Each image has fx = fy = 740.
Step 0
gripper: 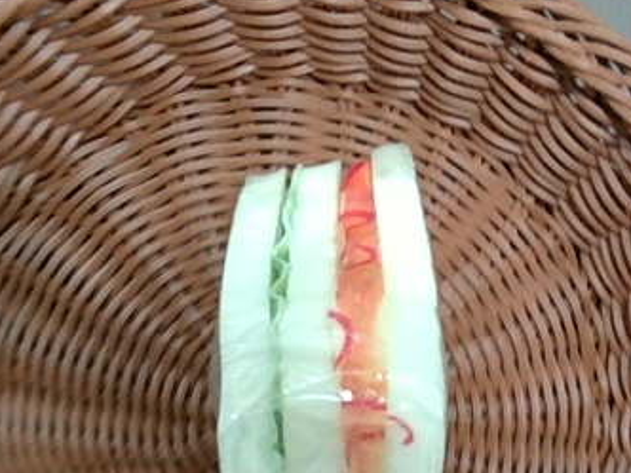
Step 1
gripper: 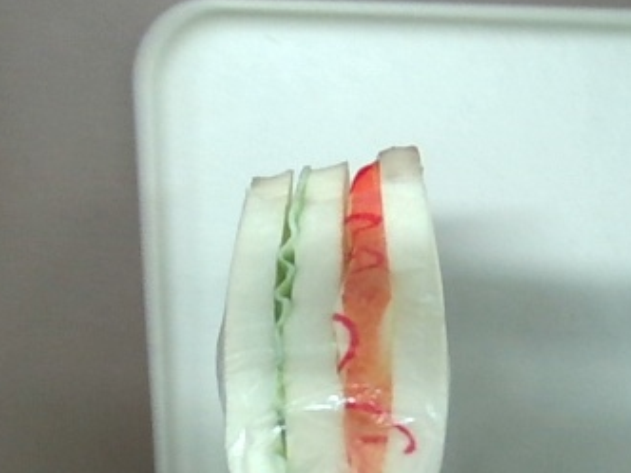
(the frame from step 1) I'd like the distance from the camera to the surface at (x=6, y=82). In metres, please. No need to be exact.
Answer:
0.34 m
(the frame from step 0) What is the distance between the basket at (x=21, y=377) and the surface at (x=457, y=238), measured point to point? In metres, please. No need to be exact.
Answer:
0.15 m
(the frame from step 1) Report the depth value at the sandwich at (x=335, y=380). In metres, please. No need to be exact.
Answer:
0.14 m
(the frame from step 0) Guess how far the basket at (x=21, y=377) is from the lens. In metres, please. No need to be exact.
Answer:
0.25 m
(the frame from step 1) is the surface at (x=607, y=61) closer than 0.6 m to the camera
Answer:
yes
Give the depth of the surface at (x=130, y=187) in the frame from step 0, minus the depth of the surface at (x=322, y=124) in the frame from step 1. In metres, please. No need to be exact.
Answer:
-0.07 m
